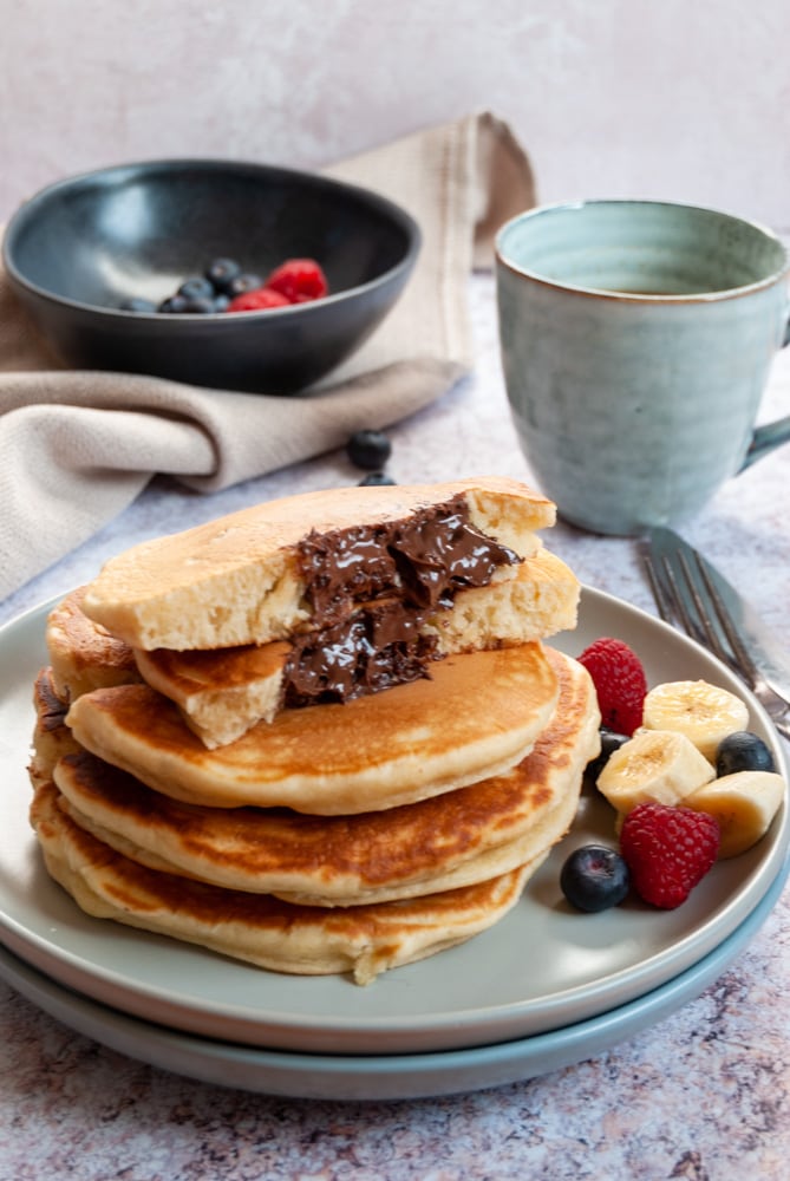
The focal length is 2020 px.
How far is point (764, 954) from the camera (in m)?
0.483
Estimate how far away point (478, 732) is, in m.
0.462
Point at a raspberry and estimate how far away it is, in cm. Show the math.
Pixel: (667, 852)
Edge pixels: (658, 905), (676, 808)
Size in the image = √((676 − 658)² + (905 − 808)²) = 99 px
True size ≈ 2.3 cm
Distance = focal length × true size / size in the image = 2020 × 2.3 / 99 = 46.9 cm
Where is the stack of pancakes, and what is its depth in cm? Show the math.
Pixel: (318, 728)
Edge pixels: (34, 822), (573, 624)
Size in the image = √((573 − 34)² + (822 − 624)²) = 574 px
True size ≈ 13.3 cm
Distance = focal length × true size / size in the image = 2020 × 13.3 / 574 = 46.8 cm
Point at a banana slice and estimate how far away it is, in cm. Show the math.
Pixel: (653, 770)
Edge pixels: (598, 787), (705, 758)
Size in the image = √((705 − 598)² + (787 − 758)²) = 111 px
True size ≈ 2.7 cm
Distance = focal length × true size / size in the image = 2020 × 2.7 / 111 = 49.1 cm
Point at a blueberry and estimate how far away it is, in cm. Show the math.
Pixel: (594, 878)
Edge pixels: (560, 885), (627, 872)
Size in the image = √((627 − 560)² + (885 − 872)²) = 68 px
True size ≈ 1.6 cm
Distance = focal length × true size / size in the image = 2020 × 1.6 / 68 = 47.5 cm
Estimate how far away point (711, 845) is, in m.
0.467
